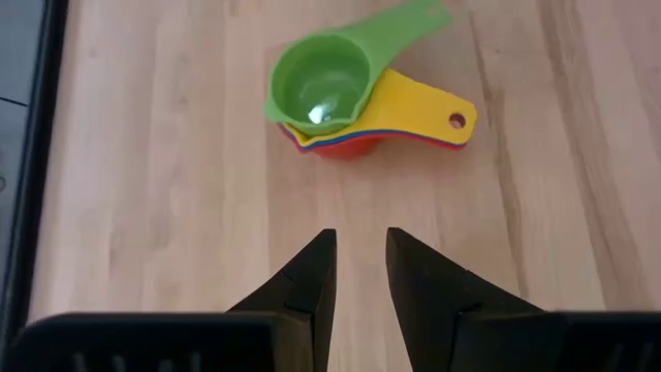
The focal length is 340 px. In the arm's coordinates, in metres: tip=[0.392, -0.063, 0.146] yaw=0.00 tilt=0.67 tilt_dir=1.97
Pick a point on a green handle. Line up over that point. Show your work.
Green handle: pixel (384, 32)
Where the gripper would land: (408, 264)
Gap right in the image ≈ 0.001 m
Gap up in the image ≈ 0.146 m
Image right, in the arm's axes = (cos(yaw), sin(yaw)) = (cos(0.00), sin(0.00)) = (1.000, 0.000)
Image up, in the arm's axes = (-sin(yaw), cos(yaw)) = (0.000, 1.000)
Move = gap right × image right + gap up × image up = 0.001 × (1.000, 0.000) + 0.146 × (0.000, 1.000) = (0.001, 0.146) m
Target = tip + move = (0.392, -0.063) + (0.001, 0.146) = (0.393, 0.083) m
Length of the move = √(0.001² + 0.146²) = 0.146 m
Already lined up (within 0.02 m)? 0.146 ≥ 0.02, so no
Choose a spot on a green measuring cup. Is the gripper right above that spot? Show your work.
Green measuring cup: pixel (332, 65)
Where the gripper would land: (408, 264)
Gap right in the image ≈ -0.040 m
Gap up in the image ≈ 0.139 m
Image right, in the arm's axes = (cos(yaw), sin(yaw)) = (cos(0.00), sin(0.00)) = (1.000, 0.000)
Image up, in the arm's axes = (-sin(yaw), cos(yaw)) = (0.000, 1.000)
Move = gap right × image right + gap up × image up = -0.040 × (1.000, 0.000) + 0.139 × (0.000, 1.000) = (-0.040, 0.139) m
Target = tip + move = (0.392, -0.063) + (-0.040, 0.139) = (0.352, 0.076) m
Length of the move = √((-0.040)² + 0.139²) = 0.145 m
Lined up (within 0.02 m)? 0.145 ≥ 0.02, so no
